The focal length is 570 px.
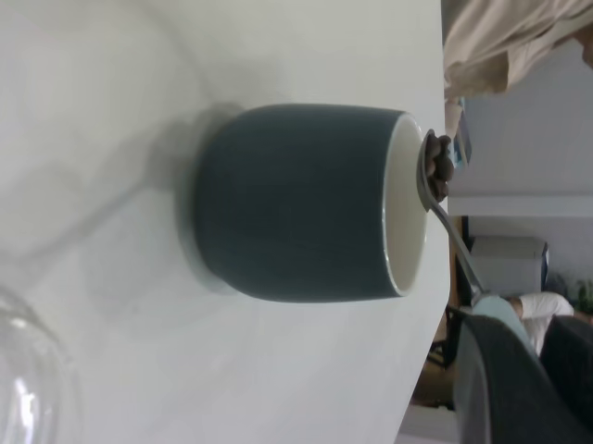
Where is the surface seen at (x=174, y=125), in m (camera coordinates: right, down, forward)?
(-0.056, -0.045, 0.247)

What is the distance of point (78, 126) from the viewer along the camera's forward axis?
0.199 metres

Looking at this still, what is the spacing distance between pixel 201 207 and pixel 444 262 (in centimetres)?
61.5

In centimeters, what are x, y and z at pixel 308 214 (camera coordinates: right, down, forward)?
(0.2, -0.6, 22.8)

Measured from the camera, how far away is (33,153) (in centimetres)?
18.4

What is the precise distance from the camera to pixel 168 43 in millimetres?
241

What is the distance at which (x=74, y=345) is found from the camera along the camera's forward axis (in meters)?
0.203

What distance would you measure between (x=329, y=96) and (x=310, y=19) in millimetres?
54

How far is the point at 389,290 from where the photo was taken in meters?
0.234

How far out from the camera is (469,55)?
0.931 metres

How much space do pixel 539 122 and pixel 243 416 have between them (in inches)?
58.16

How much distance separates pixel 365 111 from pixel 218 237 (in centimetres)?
8.5

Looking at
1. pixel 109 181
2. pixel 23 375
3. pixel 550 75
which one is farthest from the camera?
pixel 550 75

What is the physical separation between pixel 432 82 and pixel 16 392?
61.2 centimetres

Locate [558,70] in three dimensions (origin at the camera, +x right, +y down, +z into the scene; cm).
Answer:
(66.2, -41.0, 148.8)

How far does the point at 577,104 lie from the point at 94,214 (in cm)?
156.5

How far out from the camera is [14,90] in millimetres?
176

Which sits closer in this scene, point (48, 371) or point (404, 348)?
point (48, 371)

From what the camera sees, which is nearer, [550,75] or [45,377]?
[45,377]

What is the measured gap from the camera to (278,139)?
0.239 meters

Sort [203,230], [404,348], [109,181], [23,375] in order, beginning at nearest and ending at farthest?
[23,375]
[109,181]
[203,230]
[404,348]

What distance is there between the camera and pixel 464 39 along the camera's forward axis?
0.886m

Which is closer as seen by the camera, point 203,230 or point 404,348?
point 203,230
